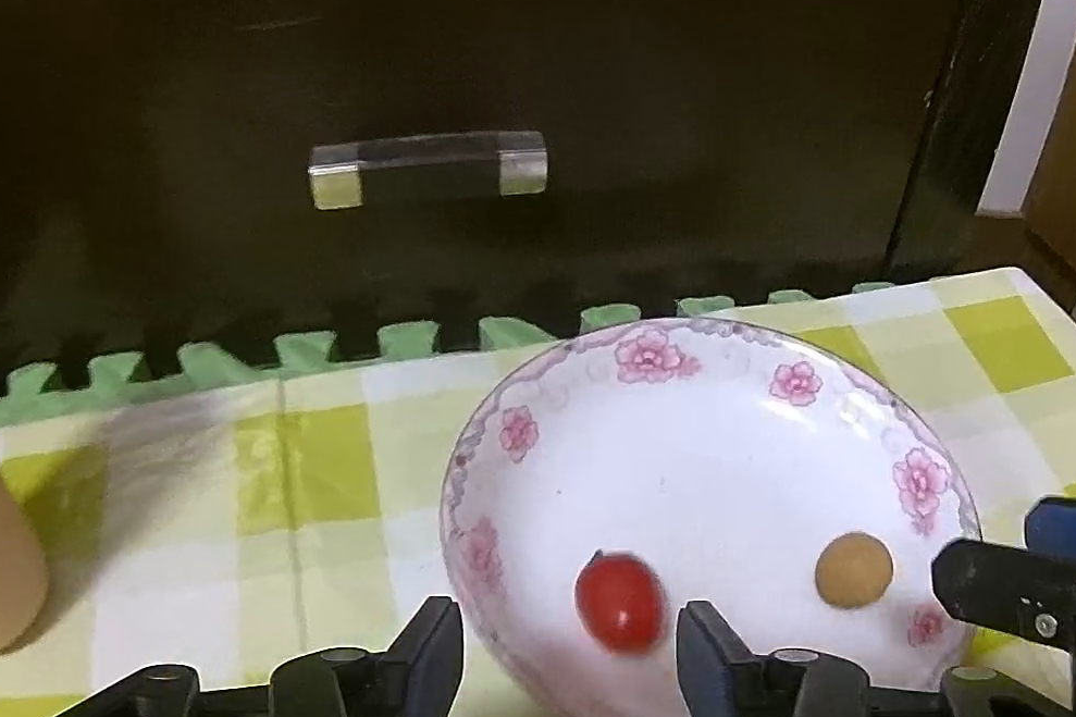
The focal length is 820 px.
Which way should the gripper drift, left or right, to bump into the brown fruit at pixel (851, 572)? right
If this photo were rotated a quarter turn counterclockwise, would the small red tomato at pixel (616, 588) end up below or above the brown fruit at pixel (851, 572)? below
